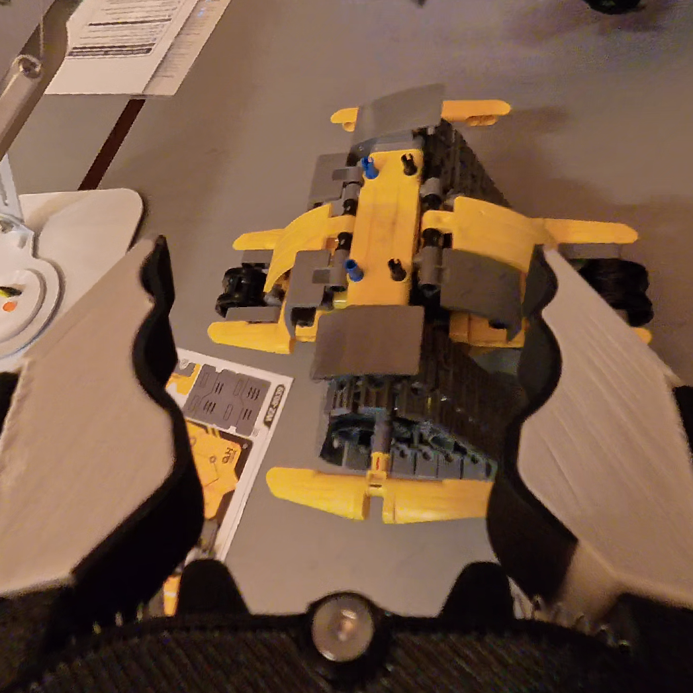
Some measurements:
Input: What's the depth of point 330,562 in this frame, in m? Roughly is fine. Digits only.
Output: 0.28
Input: What distance separates point 435,417 from point 578,380, in m? Roughly is fine. Digits only.
Output: 0.11
Input: Is point 36,525 further back in the scene than point 408,488? Reply YES or NO.
Output: NO.
Input: Measure the straight-line distance from point 408,488 to point 36,525. (Unit: m) Roughly is fine. Digits only.
Output: 0.14
Input: In this picture, how far from the camera is point 578,380, in m? Roughly is fine. Digits only.
Output: 0.09
